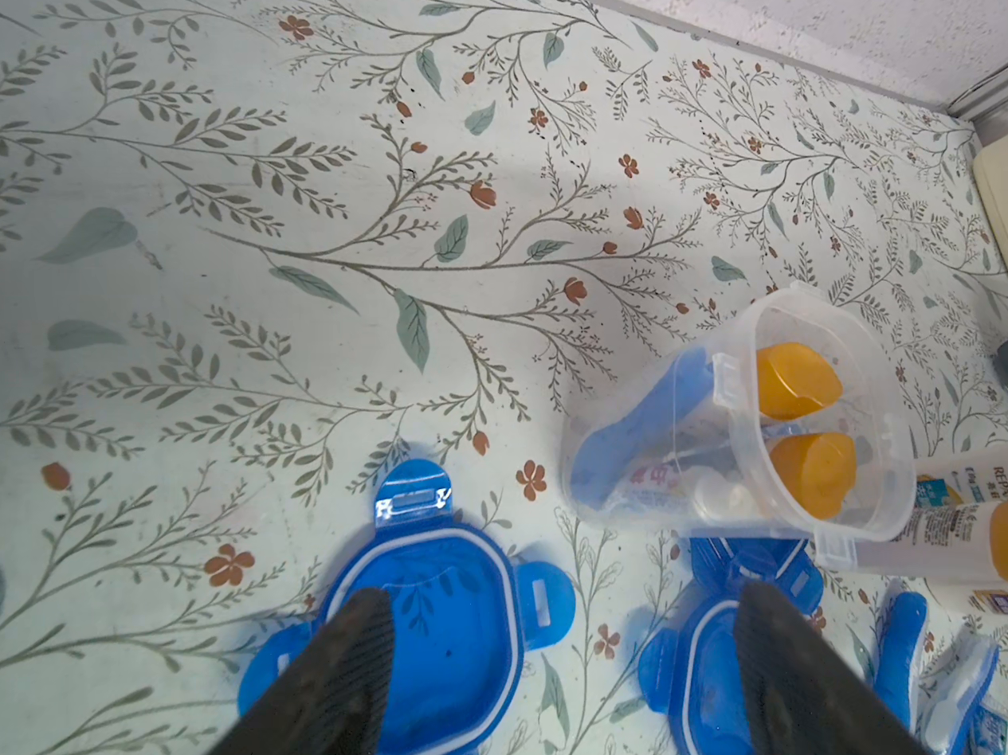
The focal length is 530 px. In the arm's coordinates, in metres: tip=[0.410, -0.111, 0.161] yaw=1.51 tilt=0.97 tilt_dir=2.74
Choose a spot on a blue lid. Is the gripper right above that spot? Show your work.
Blue lid: at (476, 607)
Where the gripper would land: (414, 587)
Error right in the picture: about 0.028 m
Error up in the picture: about -0.008 m
Picture right, in the arm's axes = (cos(yaw), sin(yaw)) = (cos(1.51), sin(1.51)) = (0.061, 0.998)
Picture up, in the arm's axes = (-sin(yaw), cos(yaw)) = (-0.998, 0.061)
Move = error right * picture right + error up * picture up = 0.028 * (0.061, 0.998) + (-0.008) * (-0.998, 0.061) = (0.010, 0.027) m
New position = tip + move = (0.410, -0.111) + (0.010, 0.027) = (0.420, -0.084) m
Length of the move = sqrt(0.010^2 + 0.027^2) = 0.029 m
Lined up (within 0.02 m)? 0.029 >= 0.02, so no
